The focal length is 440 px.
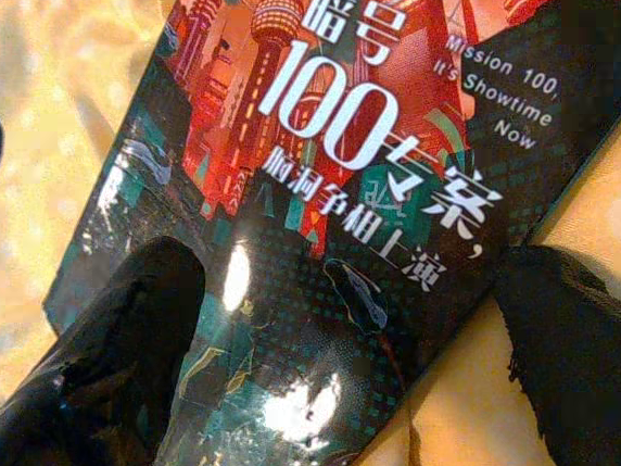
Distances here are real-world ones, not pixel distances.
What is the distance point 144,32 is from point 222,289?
0.135 m

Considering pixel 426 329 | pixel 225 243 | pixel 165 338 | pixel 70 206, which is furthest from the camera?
pixel 70 206

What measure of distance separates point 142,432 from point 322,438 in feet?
0.206

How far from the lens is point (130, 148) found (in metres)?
0.164

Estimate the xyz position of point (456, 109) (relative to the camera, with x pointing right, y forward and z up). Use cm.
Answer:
(3.3, 10.1, 2.8)

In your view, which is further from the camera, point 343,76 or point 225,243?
point 225,243

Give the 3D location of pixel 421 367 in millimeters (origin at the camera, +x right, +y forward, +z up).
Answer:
(26, 105, -32)

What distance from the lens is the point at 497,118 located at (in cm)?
9.6

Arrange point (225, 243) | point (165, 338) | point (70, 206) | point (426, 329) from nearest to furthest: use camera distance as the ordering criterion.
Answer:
1. point (165, 338)
2. point (426, 329)
3. point (225, 243)
4. point (70, 206)

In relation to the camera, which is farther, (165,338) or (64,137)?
(64,137)

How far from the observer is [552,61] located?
9.1cm

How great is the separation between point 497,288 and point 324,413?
5.6cm

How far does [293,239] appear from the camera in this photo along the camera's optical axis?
0.124 m

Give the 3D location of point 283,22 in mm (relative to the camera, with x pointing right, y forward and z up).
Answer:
(-8, 128, 61)

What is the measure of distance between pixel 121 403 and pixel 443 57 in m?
0.095

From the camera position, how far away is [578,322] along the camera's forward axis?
0.072 meters

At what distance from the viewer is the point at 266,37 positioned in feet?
0.433

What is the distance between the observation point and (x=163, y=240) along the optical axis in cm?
9.2

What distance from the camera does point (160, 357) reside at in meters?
0.073

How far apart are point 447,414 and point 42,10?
0.272 meters

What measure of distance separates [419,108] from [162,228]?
96mm

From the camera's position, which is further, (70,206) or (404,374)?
(70,206)

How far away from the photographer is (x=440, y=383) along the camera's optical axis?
109mm
